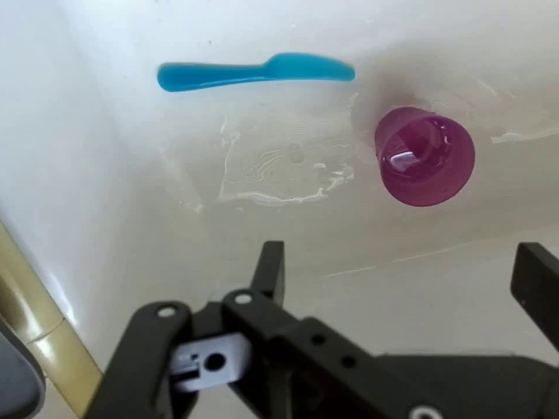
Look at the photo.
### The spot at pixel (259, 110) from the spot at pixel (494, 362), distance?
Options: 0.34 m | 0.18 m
0.34 m

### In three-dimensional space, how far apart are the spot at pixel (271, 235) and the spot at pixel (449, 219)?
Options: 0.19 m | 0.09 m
0.19 m

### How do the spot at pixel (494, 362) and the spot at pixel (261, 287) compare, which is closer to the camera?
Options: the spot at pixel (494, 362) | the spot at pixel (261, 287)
the spot at pixel (494, 362)

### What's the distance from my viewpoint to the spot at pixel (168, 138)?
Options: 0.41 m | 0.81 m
0.41 m

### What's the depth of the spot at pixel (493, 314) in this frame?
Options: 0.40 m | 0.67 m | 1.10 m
0.40 m

